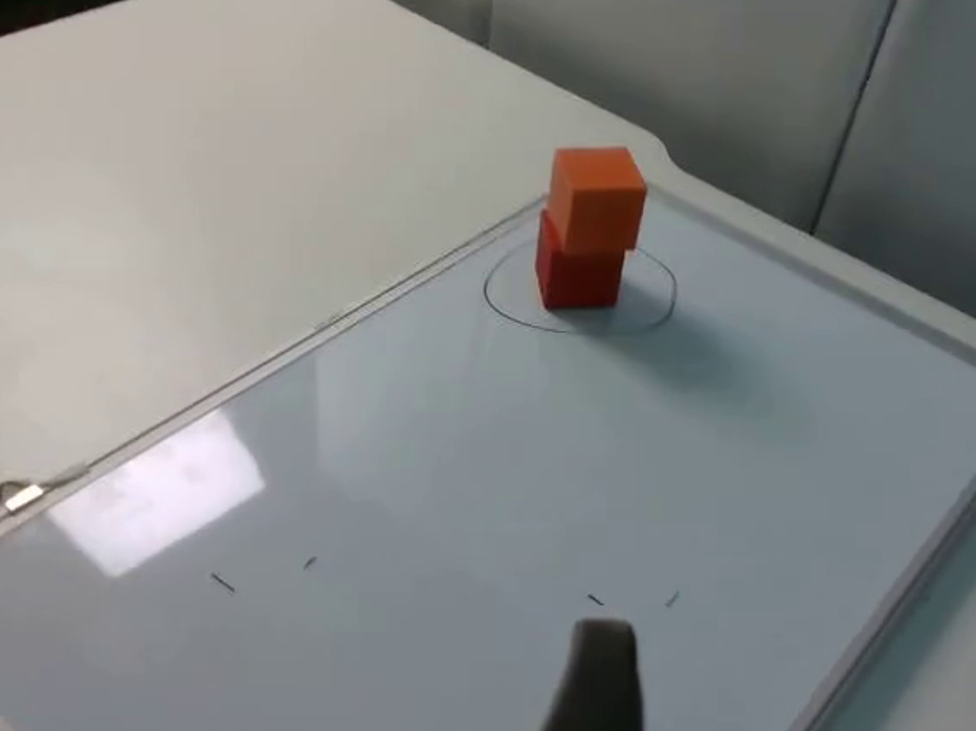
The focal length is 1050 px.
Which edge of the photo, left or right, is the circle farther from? Left
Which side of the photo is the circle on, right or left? Right
